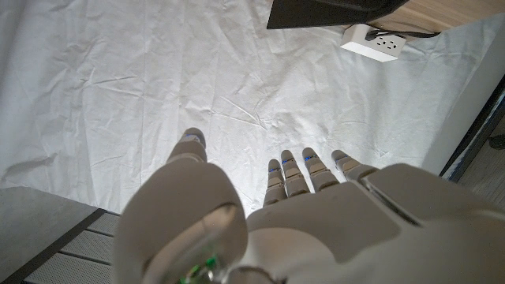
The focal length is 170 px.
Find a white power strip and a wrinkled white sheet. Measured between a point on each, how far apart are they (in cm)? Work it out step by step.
White power strip: pixel (375, 43), depth: about 46.1 cm
Wrinkled white sheet: pixel (158, 87), depth: about 58.0 cm
Gap in the image plane: about 64.1 cm
Depth gap = 58.0 - 46.1 = 11.9 cm
Straight-line distance = sqrt(gap in the image plane^2 + depth gap^2) = sqrt(64.1^2 + 11.9^2) = 65.2 cm
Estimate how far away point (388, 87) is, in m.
0.549
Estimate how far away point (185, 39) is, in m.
0.537
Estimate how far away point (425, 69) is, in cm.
51.4
